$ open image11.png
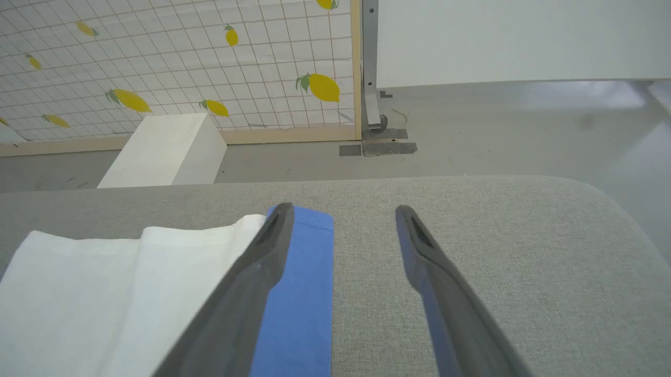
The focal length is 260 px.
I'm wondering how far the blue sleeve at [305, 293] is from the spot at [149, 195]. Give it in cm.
About 26.5 centimeters apart.
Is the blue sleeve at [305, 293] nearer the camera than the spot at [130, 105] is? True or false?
true
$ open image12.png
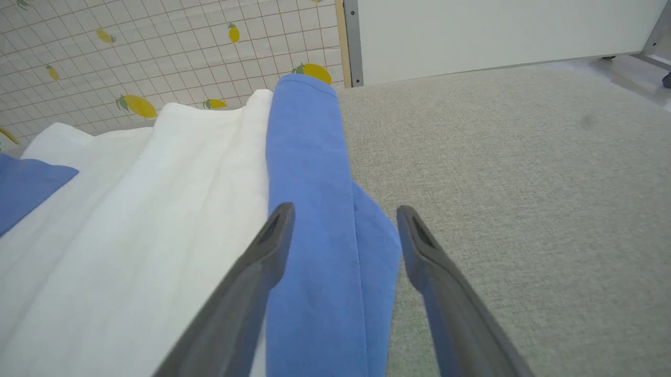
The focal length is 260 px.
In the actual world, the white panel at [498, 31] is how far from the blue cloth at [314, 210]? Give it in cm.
About 107.8 centimeters, straight-line.
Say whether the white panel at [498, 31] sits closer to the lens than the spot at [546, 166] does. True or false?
false
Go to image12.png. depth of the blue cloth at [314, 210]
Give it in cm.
Around 15.5 centimeters.
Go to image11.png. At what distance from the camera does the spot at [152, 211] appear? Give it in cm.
Roughly 31.9 centimeters from the viewpoint.
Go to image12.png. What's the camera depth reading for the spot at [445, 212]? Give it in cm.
It's about 15.7 centimeters away.
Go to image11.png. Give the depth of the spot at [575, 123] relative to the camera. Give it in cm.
It's about 83.8 centimeters away.
